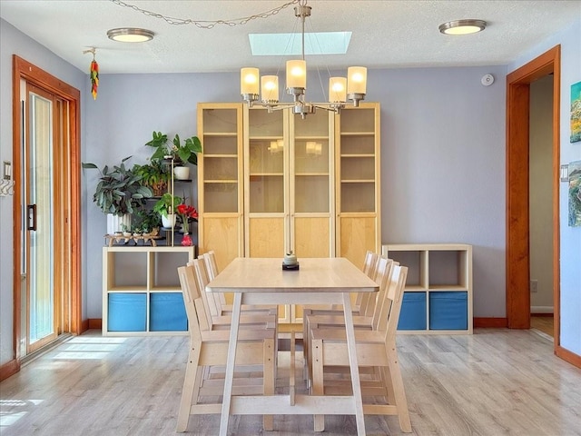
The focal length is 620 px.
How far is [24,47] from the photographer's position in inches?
180

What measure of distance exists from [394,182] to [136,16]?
2864 millimetres

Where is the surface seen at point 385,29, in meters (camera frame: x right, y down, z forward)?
(0.70, -1.38, 4.58)

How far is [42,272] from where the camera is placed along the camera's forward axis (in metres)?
5.20

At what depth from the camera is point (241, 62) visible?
18.3 ft

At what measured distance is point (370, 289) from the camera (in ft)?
9.58

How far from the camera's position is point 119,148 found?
5988mm

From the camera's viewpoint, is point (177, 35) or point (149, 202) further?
point (149, 202)

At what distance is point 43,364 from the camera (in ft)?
15.0

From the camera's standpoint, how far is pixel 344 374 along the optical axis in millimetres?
4117

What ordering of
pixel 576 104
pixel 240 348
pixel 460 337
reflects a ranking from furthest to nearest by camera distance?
pixel 460 337
pixel 576 104
pixel 240 348

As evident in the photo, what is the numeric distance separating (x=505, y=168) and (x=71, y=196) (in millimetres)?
4079

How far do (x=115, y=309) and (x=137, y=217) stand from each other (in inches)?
34.4

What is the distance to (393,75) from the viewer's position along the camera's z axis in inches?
234

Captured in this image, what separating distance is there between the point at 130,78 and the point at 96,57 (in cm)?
64

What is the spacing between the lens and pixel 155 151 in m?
5.96

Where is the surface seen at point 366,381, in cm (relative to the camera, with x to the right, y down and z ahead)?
(44, 95, 362)

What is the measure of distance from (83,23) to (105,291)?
2377 millimetres

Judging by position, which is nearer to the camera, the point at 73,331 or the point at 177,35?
the point at 177,35

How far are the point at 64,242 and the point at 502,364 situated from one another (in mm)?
3869

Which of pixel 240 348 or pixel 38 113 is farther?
pixel 38 113

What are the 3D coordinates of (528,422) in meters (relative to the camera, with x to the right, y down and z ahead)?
(1.25, 1.08, 3.27)

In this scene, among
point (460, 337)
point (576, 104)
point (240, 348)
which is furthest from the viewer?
point (460, 337)
